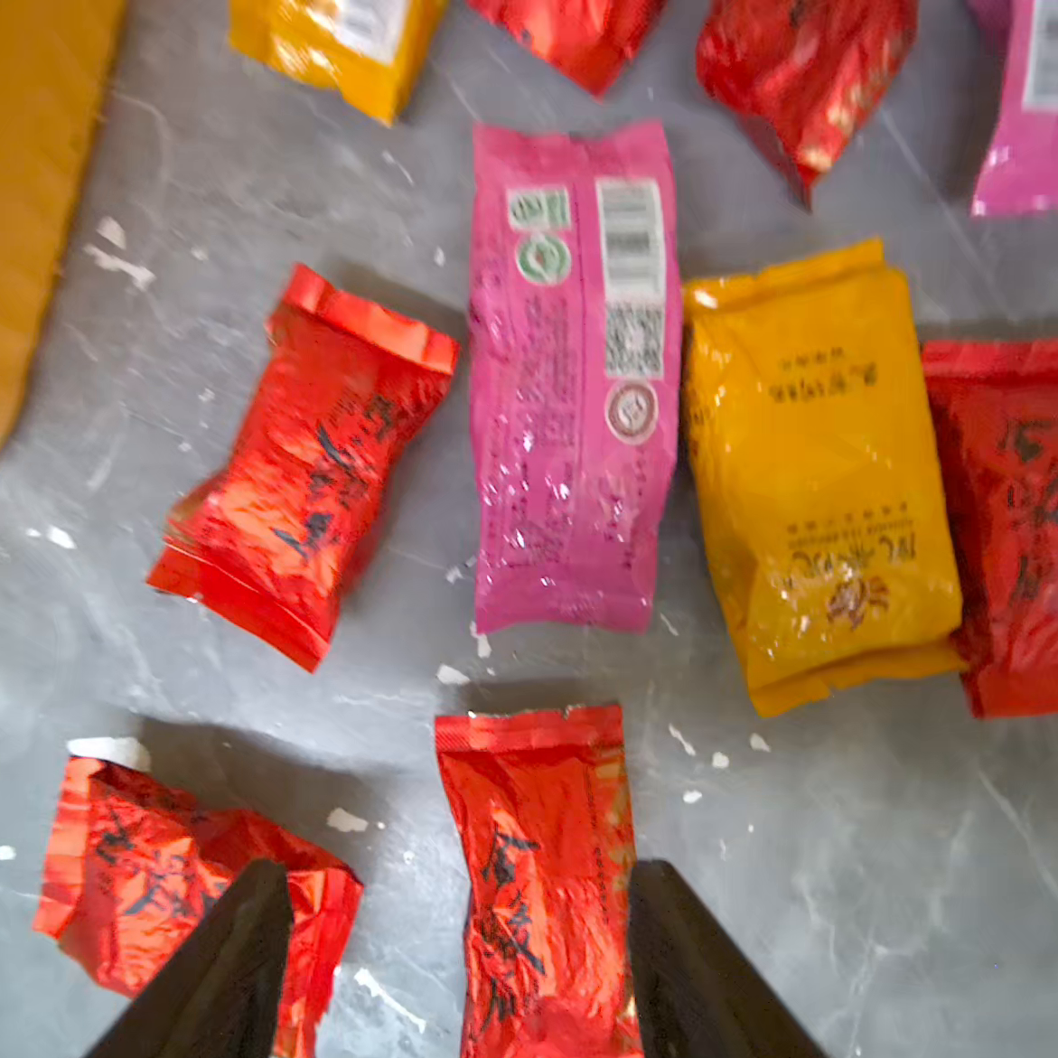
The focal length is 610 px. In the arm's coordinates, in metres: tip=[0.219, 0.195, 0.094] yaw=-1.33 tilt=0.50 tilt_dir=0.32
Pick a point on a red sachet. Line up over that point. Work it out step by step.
Red sachet: pixel (537, 826)
Going straight down, the gripper lands at: (463, 746)
Offset right in the image ≈ 0.019 m
Offset up in the image ≈ -0.017 m
Image right, in the arm's axes = (cos(yaw), sin(yaw)) = (cos(-1.33), sin(-1.33)) = (0.238, -0.971)
Image up, in the arm's axes = (-sin(yaw), cos(yaw)) = (0.971, 0.238)
Move = offset right · image right + offset up · image up = 0.019 · (0.238, -0.971) + (-0.017) · (0.971, 0.238) = (-0.012, -0.022) m
Goal = tip + move = (0.219, 0.195) + (-0.012, -0.022) = (0.207, 0.173) m
Length of the move = √((-0.012)² + (-0.022)²) = 0.025 m
Lined up before the move (within 0.02 m)? 0.025 ≥ 0.02, so no
